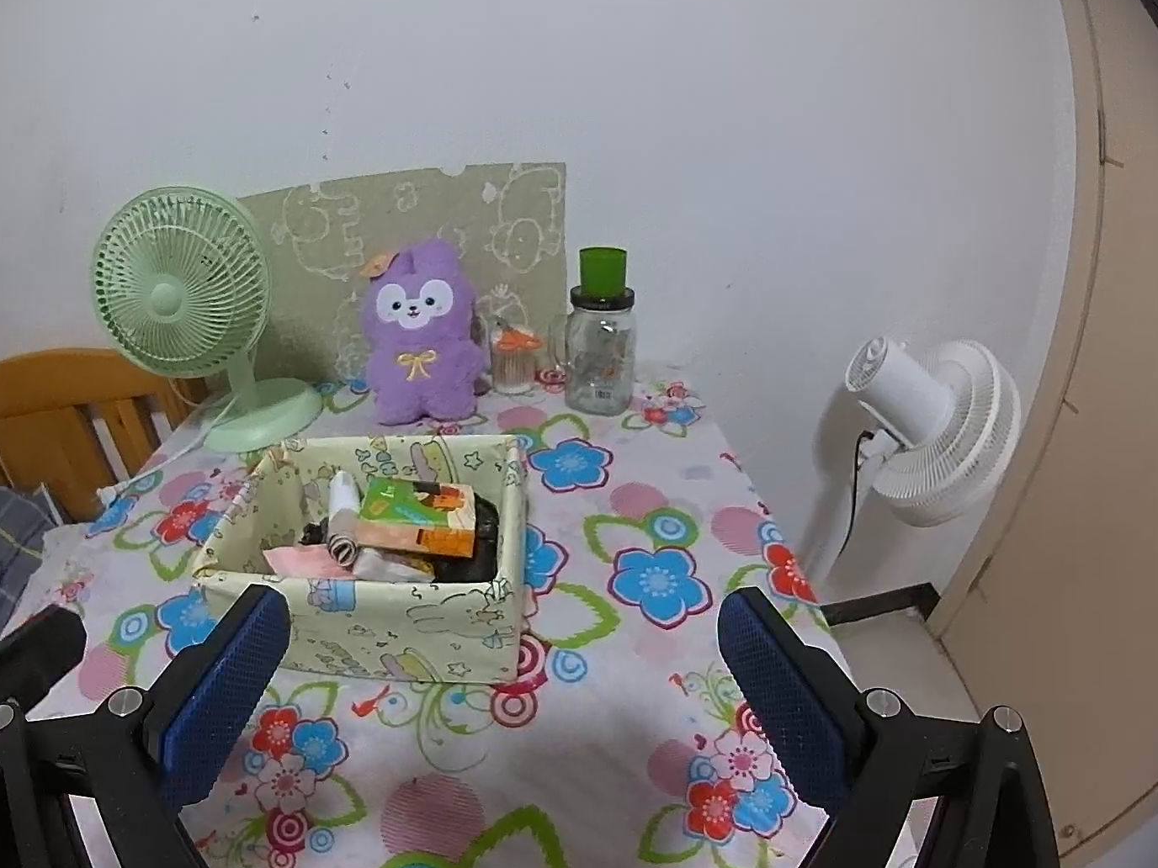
Of the green desk fan at (183, 297) and the white fan at (928, 427), which is a longer way from the camera? Reply in plain English. Of the green desk fan at (183, 297) and the white fan at (928, 427), the more distant from the viewpoint is the white fan.
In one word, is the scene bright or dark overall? Bright
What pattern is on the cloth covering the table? It has colourful flowers, circles and green leafy outlines on a pale background.
Confirm or deny: the purple plush toy at (421, 341) is wider than 0.06 meters. yes
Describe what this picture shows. A gripper faces a table against a white wall, holding a fabric bin of small items, a green fan, a purple plush toy and glass jars, with a white fan off to the right.
